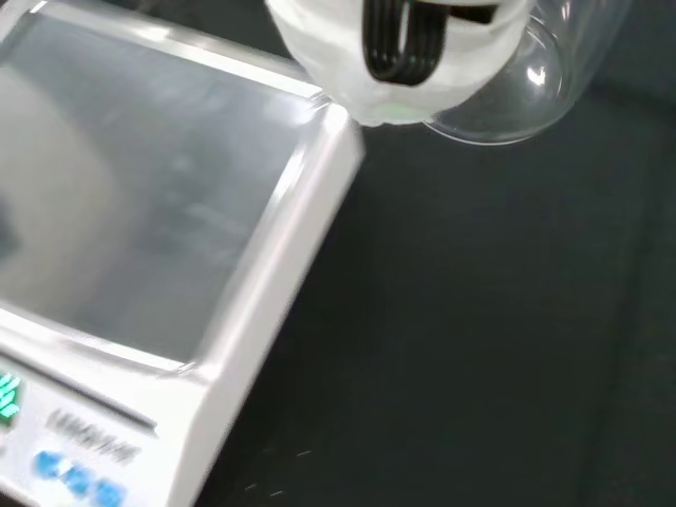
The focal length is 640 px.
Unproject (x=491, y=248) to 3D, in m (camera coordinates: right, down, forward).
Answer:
(0.081, -0.003, 0.346)

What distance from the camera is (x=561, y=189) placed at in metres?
0.356

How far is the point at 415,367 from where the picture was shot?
0.326 meters

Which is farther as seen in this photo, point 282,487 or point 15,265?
point 282,487

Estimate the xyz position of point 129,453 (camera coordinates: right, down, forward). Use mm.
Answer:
(-90, 85, 278)

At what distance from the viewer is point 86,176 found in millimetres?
302

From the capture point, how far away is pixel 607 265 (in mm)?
337

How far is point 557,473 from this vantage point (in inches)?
11.88

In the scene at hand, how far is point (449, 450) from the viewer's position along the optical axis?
1.015 ft

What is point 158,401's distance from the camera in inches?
10.70

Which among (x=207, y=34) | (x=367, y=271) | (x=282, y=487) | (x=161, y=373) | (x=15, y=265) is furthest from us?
(x=207, y=34)

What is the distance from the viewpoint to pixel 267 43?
410mm

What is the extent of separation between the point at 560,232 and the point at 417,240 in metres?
0.075

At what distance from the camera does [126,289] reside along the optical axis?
0.910ft

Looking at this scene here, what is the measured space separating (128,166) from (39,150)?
45mm

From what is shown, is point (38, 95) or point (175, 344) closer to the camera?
point (175, 344)

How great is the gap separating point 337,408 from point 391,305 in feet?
0.196

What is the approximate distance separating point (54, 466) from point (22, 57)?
0.659 ft

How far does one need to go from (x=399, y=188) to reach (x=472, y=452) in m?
0.146

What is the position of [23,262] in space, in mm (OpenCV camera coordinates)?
(-140, 4, 287)

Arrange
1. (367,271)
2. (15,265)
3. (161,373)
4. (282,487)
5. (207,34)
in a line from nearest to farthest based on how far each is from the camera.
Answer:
(161,373)
(15,265)
(282,487)
(367,271)
(207,34)

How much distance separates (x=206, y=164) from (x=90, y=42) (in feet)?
0.321

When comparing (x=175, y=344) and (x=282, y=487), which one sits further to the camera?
(x=282, y=487)
